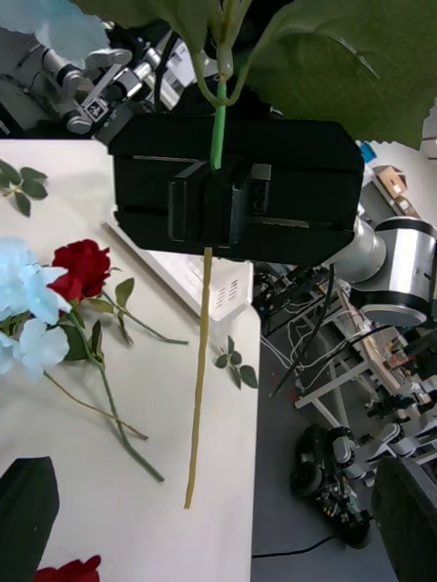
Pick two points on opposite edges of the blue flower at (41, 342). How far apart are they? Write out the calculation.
Actual span ≈ 4.8 cm
Edges: (20, 360), (60, 328)
Span in pixels = √((60 - 20)² + (360 - 328)²) = 51 px
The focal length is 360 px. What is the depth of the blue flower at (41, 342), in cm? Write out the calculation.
Distance = focal length · actual span / span in pixels = 360 · 4.8 / 51 = 33.9 cm
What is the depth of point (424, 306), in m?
0.42
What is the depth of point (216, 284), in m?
0.99
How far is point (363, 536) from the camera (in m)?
2.15
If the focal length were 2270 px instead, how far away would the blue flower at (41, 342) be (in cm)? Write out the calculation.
Distance = focal length · actual span / span in pixels = 2270 · 4.8 / 51 = 213.6 cm
